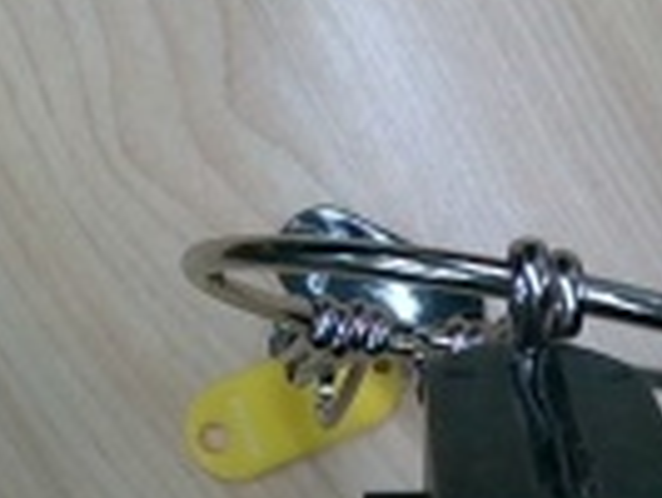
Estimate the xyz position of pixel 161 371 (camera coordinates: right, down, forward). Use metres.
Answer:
(-0.035, 0.026, 0.233)

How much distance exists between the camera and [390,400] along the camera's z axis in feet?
0.75

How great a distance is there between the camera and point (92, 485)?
0.23m

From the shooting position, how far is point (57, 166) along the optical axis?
240 mm

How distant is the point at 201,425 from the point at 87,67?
8.1 cm

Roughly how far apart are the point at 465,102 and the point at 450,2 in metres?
0.02

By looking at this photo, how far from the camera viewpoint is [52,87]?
243 millimetres

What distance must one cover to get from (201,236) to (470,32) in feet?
0.24

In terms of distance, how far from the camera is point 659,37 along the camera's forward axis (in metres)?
0.24

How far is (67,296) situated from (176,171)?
1.39 inches

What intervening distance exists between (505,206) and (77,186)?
0.09 m

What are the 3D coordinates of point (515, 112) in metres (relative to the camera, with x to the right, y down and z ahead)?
(0.041, -0.030, 0.241)

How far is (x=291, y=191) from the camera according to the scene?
23.9 centimetres

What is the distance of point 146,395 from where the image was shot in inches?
9.15

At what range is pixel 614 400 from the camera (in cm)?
9.8

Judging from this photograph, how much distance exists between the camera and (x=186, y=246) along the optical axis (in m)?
0.24

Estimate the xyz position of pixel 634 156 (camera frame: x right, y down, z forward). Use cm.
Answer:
(6.8, -2.0, 23.9)
